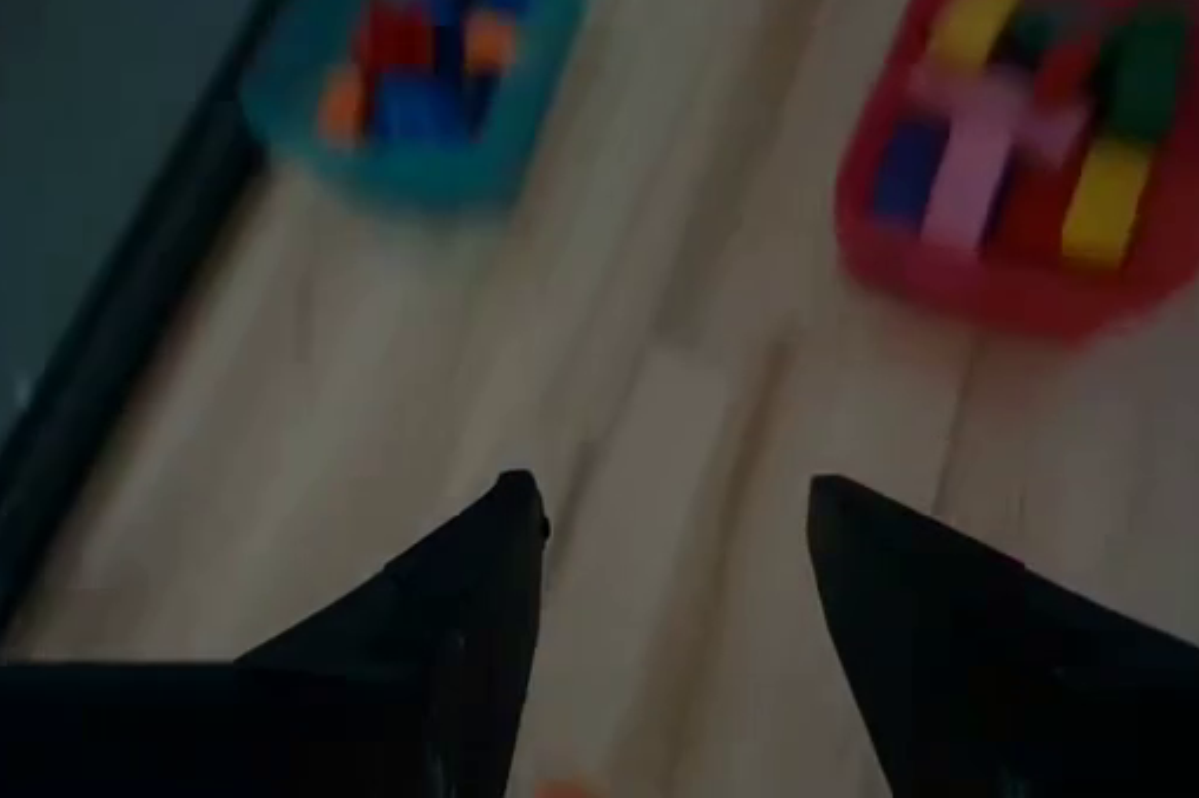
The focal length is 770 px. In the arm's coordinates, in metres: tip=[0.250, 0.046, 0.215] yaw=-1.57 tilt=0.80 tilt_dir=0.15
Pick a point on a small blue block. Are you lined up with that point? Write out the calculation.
Small blue block: pixel (418, 107)
Going straight down, the gripper lands at: (728, 658)
Offset right in the image ~ -0.135 m
Offset up in the image ~ 0.254 m
Image right, in the arm's axes = (cos(yaw), sin(yaw)) = (cos(-1.57), sin(-1.57)) = (0.001, -1.000)
Image up, in the arm's axes = (-sin(yaw), cos(yaw)) = (1.000, 0.001)
Move = offset right * image right + offset up * image up = -0.135 * (0.001, -1.000) + 0.254 * (1.000, 0.001) = (0.254, 0.135) m
Target = tip + move = (0.250, 0.046) + (0.254, 0.135) = (0.504, 0.181) m
Distance to move = sqrt(0.254**2 + 0.135**2) = 0.288 m
Lined up (within 0.02 m)? 0.288 >= 0.02, so no
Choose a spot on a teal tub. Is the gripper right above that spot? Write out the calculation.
Teal tub: pixel (413, 175)
Going straight down, the gripper lands at: (728, 658)
Offset right in the image ~ -0.129 m
Offset up in the image ~ 0.205 m
Image right, in the arm's axes = (cos(yaw), sin(yaw)) = (cos(-1.57), sin(-1.57)) = (0.001, -1.000)
Image up, in the arm's axes = (-sin(yaw), cos(yaw)) = (1.000, 0.001)
Move = offset right * image right + offset up * image up = -0.129 * (0.001, -1.000) + 0.205 * (1.000, 0.001) = (0.205, 0.129) m
Target = tip + move = (0.250, 0.046) + (0.205, 0.129) = (0.455, 0.175) m
Distance to move = sqrt(0.205**2 + 0.129**2) = 0.242 m
Lined up (within 0.02 m)? 0.242 >= 0.02, so no
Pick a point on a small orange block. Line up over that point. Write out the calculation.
Small orange block: pixel (493, 29)
Going straight down, the gripper lands at: (728, 658)
Offset right in the image ~ -0.098 m
Offset up in the image ~ 0.298 m
Image right, in the arm's axes = (cos(yaw), sin(yaw)) = (cos(-1.57), sin(-1.57)) = (0.001, -1.000)
Image up, in the arm's axes = (-sin(yaw), cos(yaw)) = (1.000, 0.001)
Move = offset right * image right + offset up * image up = -0.098 * (0.001, -1.000) + 0.298 * (1.000, 0.001) = (0.298, 0.098) m
Target = tip + move = (0.250, 0.046) + (0.298, 0.098) = (0.548, 0.144) m
Distance to move = sqrt(0.298**2 + 0.098**2) = 0.314 m
Lined up before the move (within 0.02 m)? 0.314 >= 0.02, so no
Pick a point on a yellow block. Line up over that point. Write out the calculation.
Yellow block: pixel (1115, 173)
Going straight down, the gripper lands at: (728, 658)
Offset right in the image ~ 0.177 m
Offset up in the image ~ 0.188 m
Image right, in the arm's axes = (cos(yaw), sin(yaw)) = (cos(-1.57), sin(-1.57)) = (0.001, -1.000)
Image up, in the arm's axes = (-sin(yaw), cos(yaw)) = (1.000, 0.001)
Move = offset right * image right + offset up * image up = 0.177 * (0.001, -1.000) + 0.188 * (1.000, 0.001) = (0.188, -0.177) m
Target = tip + move = (0.250, 0.046) + (0.188, -0.177) = (0.438, -0.131) m
Distance to move = sqrt(0.188**2 + (-0.177)**2) = 0.258 m
Lined up before the move (within 0.02 m)? 0.258 >= 0.02, so no
